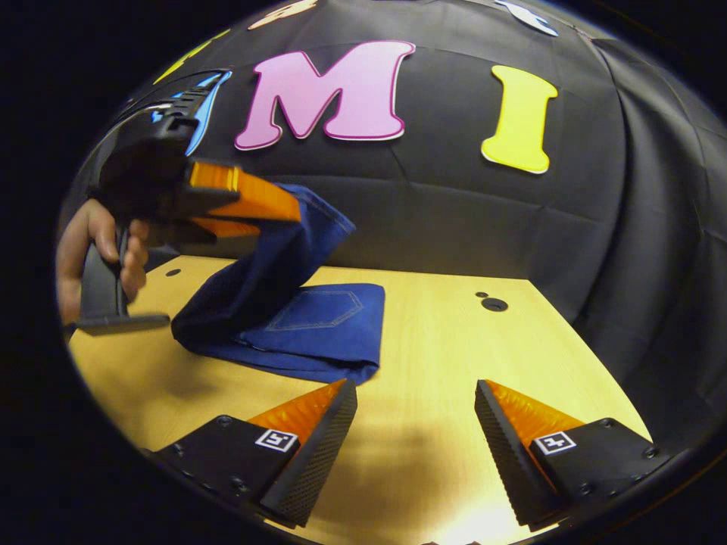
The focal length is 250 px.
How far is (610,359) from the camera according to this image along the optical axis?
12.95 inches

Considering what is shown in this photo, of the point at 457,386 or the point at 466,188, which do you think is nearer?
the point at 457,386

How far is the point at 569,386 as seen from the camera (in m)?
0.189

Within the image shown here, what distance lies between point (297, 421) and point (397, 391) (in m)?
0.176

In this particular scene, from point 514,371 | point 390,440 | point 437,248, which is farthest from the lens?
point 437,248

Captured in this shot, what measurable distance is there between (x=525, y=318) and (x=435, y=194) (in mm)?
317

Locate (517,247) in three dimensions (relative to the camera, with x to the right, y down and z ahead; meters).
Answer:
(0.338, -0.067, 0.455)

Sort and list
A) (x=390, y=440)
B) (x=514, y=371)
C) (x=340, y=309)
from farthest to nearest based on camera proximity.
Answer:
1. (x=340, y=309)
2. (x=514, y=371)
3. (x=390, y=440)

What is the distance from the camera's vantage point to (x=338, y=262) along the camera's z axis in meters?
0.564

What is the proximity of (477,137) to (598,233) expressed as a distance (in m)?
0.417

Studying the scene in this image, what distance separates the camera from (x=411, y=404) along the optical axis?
0.711ft

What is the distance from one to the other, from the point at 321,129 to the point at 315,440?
508 mm

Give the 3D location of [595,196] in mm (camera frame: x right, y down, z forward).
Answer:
(535, -220, 346)

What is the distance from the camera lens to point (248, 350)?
280mm

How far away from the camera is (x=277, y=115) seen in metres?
0.381

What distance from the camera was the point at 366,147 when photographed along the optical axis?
1.326 feet

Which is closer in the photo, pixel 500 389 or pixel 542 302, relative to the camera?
pixel 500 389

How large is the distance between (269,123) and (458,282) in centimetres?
57.6

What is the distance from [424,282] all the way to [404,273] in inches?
2.39

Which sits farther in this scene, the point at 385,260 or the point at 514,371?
the point at 385,260

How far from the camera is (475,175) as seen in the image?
0.398 meters

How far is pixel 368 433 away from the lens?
0.604ft

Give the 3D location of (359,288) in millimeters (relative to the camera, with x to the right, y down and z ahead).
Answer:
(-7, 29, 403)
